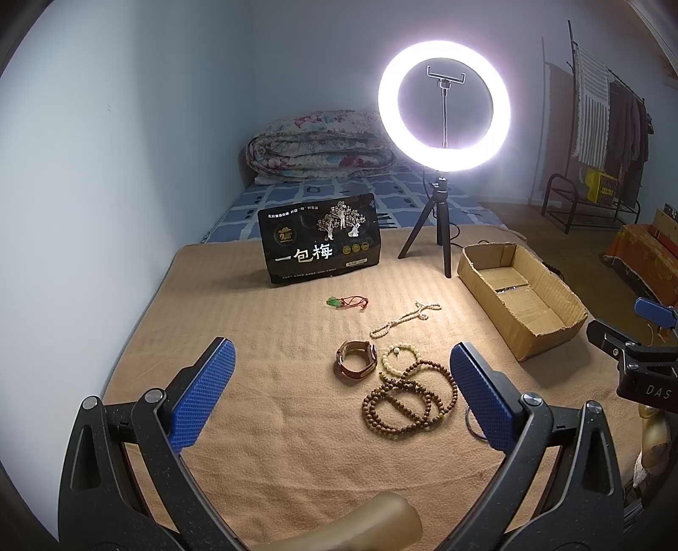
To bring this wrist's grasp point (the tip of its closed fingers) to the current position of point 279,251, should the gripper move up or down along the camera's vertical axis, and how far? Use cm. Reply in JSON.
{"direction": "up", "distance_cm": 6.5}

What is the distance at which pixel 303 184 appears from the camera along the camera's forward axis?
1129 mm

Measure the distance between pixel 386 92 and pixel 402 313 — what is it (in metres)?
0.380

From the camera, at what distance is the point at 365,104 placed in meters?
1.341

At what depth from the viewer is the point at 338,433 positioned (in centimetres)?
27.0

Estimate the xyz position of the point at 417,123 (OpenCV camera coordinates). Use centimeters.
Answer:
(14.4, -26.6, 41.4)

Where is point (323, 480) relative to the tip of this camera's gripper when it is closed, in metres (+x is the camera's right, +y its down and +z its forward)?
(-0.017, 0.202, 0.088)

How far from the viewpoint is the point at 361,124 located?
105.3 cm

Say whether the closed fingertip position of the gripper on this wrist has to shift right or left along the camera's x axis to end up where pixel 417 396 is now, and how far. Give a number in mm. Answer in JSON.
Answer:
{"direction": "right", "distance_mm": 103}

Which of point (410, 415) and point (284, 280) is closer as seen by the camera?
point (410, 415)

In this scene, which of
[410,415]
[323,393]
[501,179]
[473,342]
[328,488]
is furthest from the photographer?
[501,179]

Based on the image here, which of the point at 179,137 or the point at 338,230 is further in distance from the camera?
the point at 179,137

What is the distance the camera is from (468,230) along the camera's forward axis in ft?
2.266

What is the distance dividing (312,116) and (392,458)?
4.127 ft

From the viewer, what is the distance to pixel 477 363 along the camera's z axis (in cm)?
8.6

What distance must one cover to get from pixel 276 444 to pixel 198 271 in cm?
45.1

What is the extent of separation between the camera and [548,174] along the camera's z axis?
1.648m

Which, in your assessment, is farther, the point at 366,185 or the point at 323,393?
the point at 366,185

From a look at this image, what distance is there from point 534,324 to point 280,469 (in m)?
0.461

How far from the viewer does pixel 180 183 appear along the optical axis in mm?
618

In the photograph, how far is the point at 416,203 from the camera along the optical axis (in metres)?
0.908

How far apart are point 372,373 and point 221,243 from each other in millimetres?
534

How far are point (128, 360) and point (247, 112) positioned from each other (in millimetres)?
1262

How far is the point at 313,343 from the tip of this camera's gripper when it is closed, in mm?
278

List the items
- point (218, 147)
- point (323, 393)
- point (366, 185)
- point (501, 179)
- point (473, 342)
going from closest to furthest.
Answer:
point (323, 393), point (473, 342), point (218, 147), point (366, 185), point (501, 179)

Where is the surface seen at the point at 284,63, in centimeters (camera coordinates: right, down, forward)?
(-32.4, -119.1, 115.8)

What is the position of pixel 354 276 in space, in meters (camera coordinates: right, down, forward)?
(0.031, 0.019, 0.532)
